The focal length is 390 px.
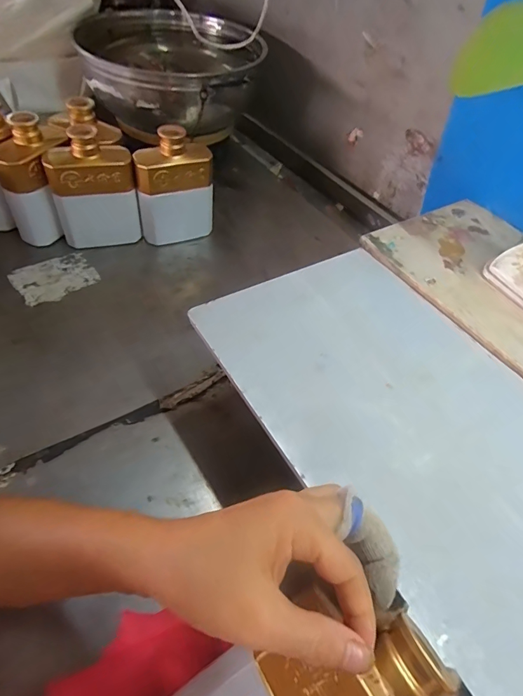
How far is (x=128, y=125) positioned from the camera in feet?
2.326

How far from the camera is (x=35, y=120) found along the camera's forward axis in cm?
53.2

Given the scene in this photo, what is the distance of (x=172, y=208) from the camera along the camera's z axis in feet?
1.942

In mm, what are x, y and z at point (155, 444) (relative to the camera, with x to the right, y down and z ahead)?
(-118, 106, 435)

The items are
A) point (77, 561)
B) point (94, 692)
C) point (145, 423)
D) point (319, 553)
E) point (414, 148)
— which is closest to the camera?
point (319, 553)

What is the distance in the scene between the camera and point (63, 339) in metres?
0.499

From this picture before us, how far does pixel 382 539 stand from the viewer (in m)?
0.214

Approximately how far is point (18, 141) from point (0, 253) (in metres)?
0.168

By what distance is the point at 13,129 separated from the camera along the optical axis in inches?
20.65

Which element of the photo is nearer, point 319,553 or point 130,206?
point 319,553

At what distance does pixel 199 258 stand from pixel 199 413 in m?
0.265

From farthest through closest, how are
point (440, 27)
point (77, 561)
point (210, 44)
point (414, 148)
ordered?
point (210, 44), point (414, 148), point (440, 27), point (77, 561)

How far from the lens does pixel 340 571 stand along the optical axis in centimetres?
19.1

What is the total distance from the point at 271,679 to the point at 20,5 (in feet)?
2.984

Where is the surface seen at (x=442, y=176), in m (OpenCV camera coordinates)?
(0.267, -0.254, 0.579)

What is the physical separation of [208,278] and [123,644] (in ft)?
1.474

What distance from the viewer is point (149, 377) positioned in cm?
48.9

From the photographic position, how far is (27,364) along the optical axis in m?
0.468

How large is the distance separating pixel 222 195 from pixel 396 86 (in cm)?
35.0

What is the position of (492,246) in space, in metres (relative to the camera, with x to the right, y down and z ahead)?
(0.288, -0.128, 0.492)

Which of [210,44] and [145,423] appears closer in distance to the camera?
[145,423]

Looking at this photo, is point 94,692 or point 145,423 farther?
point 145,423

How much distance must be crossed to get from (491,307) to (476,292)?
0.023 m
